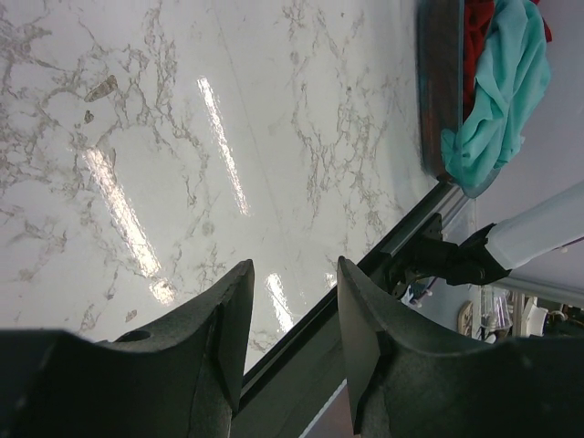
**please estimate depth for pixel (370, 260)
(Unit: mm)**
534

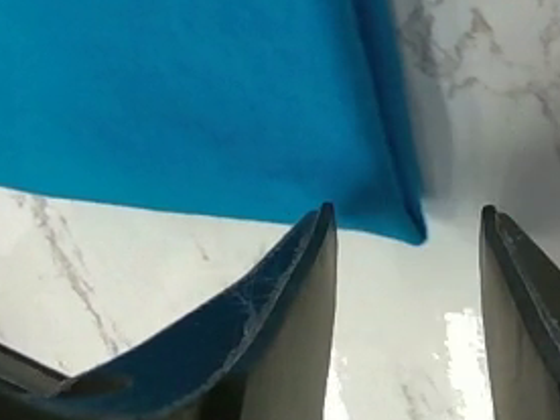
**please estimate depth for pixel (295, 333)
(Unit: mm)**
102

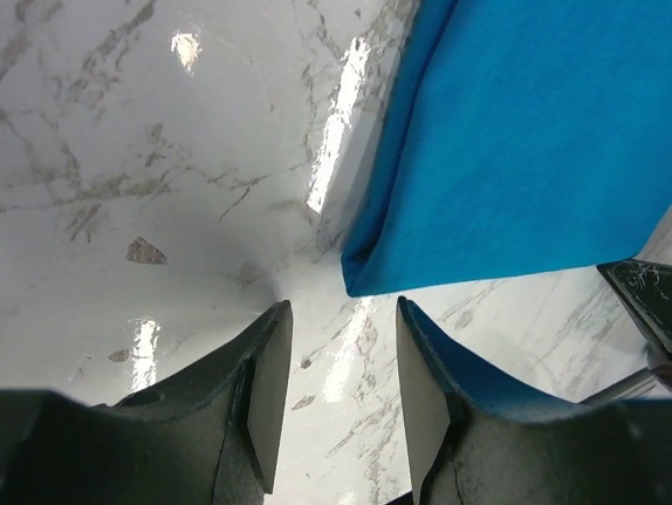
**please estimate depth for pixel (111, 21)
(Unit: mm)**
88

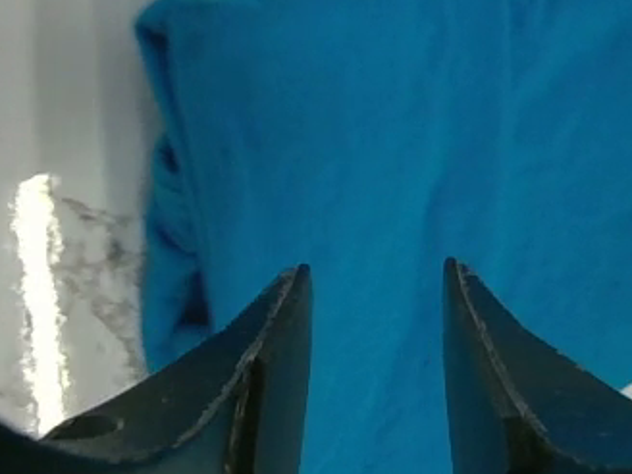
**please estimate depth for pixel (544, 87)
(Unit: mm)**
247

